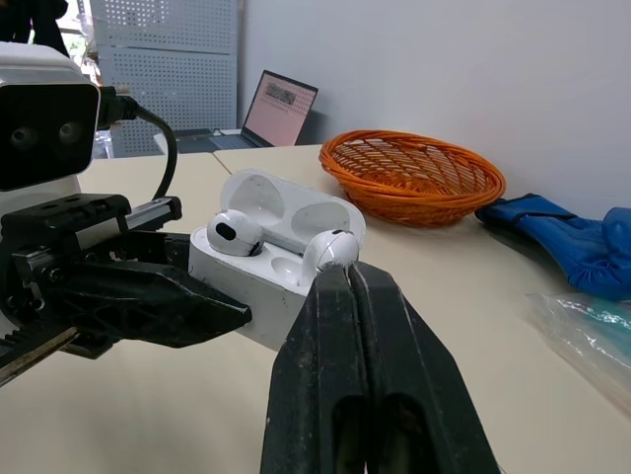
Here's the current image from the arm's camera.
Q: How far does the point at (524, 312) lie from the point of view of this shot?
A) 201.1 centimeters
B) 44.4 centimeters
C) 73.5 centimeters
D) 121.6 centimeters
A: B)
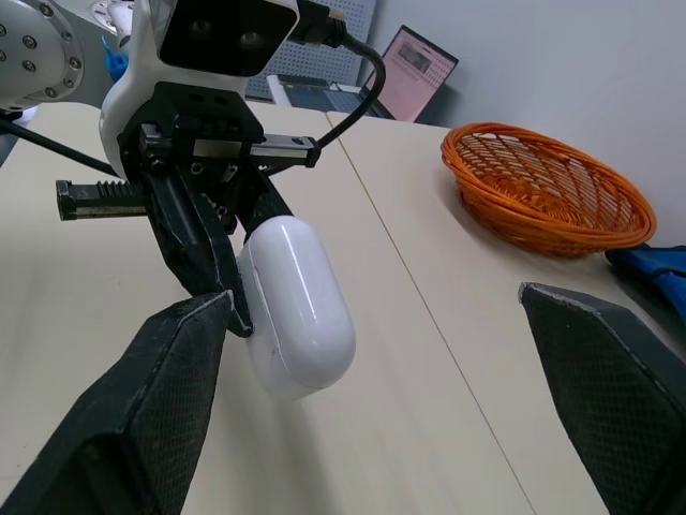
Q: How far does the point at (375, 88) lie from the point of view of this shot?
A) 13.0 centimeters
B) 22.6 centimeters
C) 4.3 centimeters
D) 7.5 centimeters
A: B)
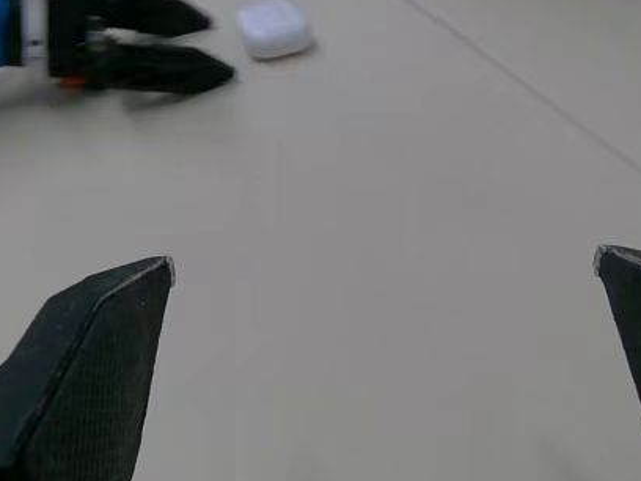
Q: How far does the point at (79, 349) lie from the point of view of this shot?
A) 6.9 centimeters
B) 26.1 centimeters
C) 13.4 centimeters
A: A)
